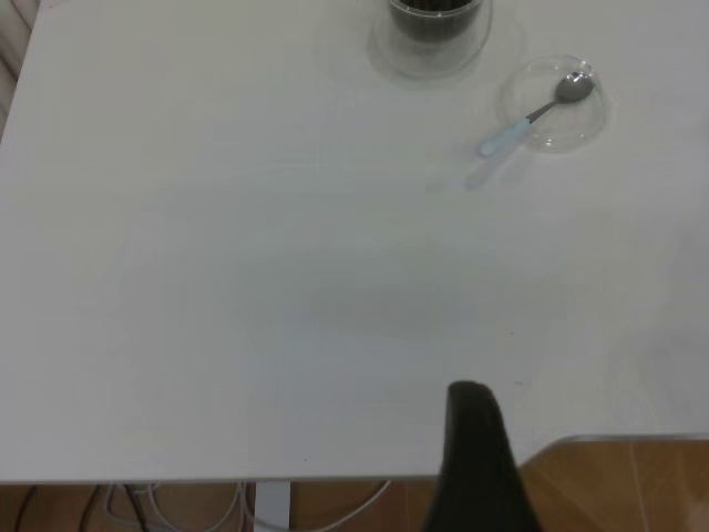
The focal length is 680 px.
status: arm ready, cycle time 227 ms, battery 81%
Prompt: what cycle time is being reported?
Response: 227 ms

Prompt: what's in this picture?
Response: a white table with a spoon on a clear dish and a glass container with dark contents, plus a dark shape poking in from the bottom.

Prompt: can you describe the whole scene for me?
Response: a mostly empty white tabletop is seen from above, with a spoon resting on a small clear dish and a clear glass container holding something dark near the top edge. a dark, blurry shape pokes in from the bottom. below the table's edge there's a brown floor with some cables on it.

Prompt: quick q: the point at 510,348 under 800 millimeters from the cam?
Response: yes

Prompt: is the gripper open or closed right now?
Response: i can't tell, since only one dark, blurry shape shows at the bottom edge.

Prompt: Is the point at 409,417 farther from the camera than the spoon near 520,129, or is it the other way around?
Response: the spoon near 520,129

